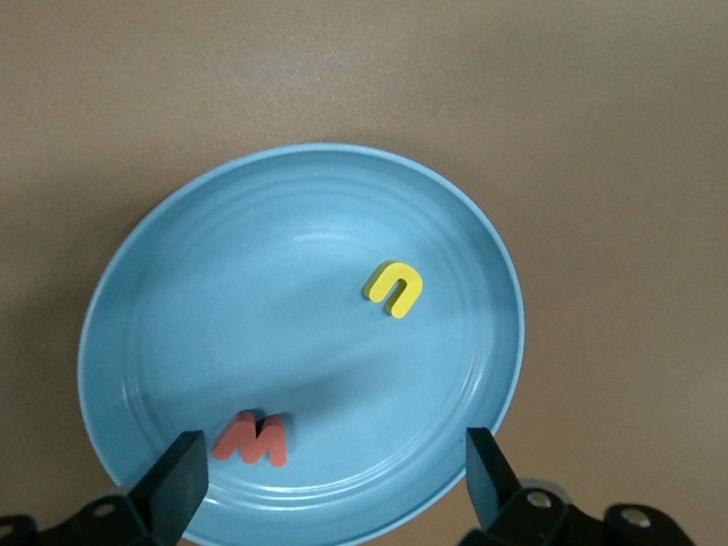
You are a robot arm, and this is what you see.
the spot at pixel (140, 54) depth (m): 0.17
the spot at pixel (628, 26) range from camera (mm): 218
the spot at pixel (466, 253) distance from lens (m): 0.21
